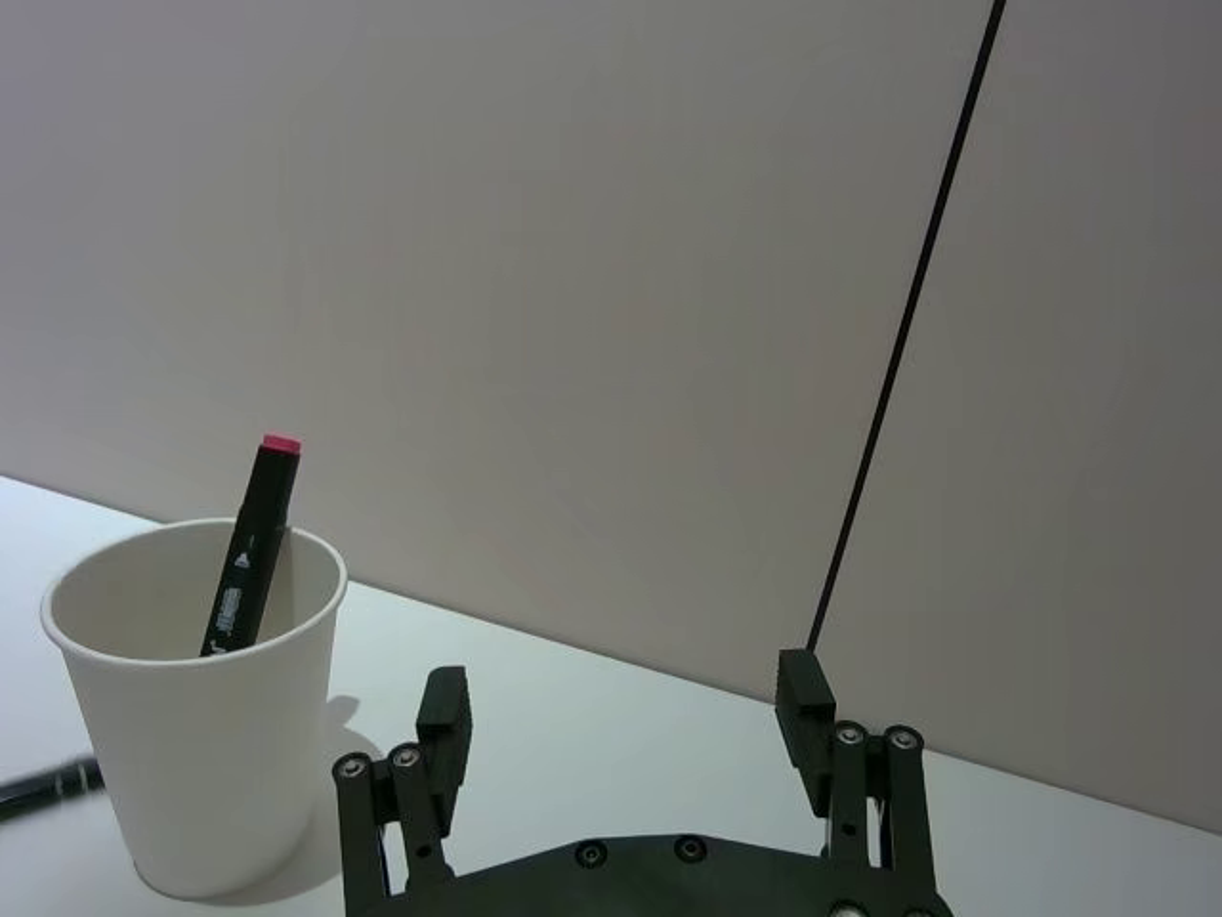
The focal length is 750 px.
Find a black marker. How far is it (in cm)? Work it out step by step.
Position in the image: (247, 558)
Edge pixels: (229, 542), (277, 555)
Apparent size = √((277 - 229)² + (555 - 542)²) = 50 px
True size ≈ 1.7 cm
Distance = focal length · true size / apparent size = 750 · 1.7 / 50 = 25.5 cm
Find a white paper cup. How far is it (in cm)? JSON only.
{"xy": [191, 767], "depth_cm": 24.3}
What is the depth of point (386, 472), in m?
0.437
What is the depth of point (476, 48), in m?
0.333
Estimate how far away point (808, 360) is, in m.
0.341
